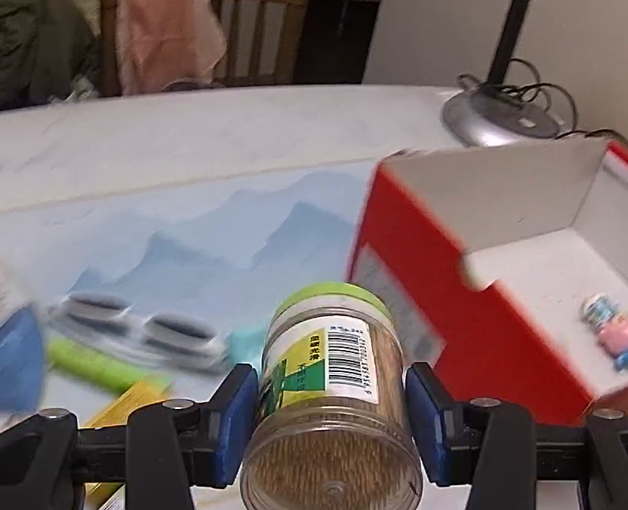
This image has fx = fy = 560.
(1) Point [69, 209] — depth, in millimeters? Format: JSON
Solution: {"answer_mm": 449}
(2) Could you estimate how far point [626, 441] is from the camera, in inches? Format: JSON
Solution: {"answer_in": 3.3}
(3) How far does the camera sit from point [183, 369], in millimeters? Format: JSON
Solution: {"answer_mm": 350}
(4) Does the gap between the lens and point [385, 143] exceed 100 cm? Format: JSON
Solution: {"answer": false}
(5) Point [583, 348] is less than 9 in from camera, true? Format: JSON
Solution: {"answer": false}
